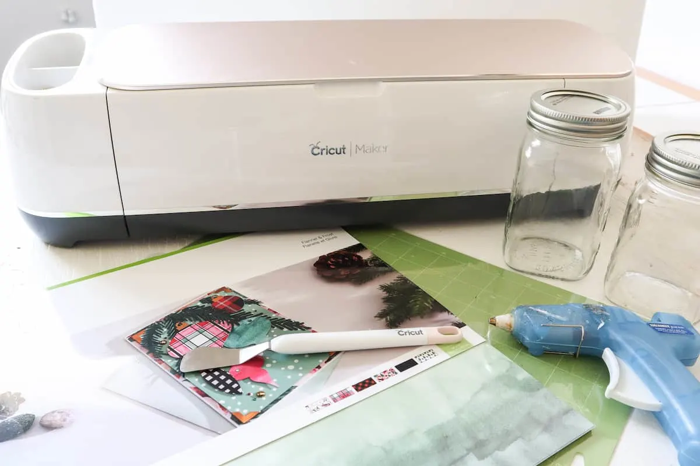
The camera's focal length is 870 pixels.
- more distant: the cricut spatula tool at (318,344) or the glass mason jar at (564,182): the glass mason jar
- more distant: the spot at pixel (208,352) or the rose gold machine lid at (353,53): the rose gold machine lid at (353,53)
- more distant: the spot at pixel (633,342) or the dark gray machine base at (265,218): the dark gray machine base at (265,218)
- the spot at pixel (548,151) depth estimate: 29.5 in
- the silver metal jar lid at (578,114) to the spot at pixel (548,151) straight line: 2.9 in
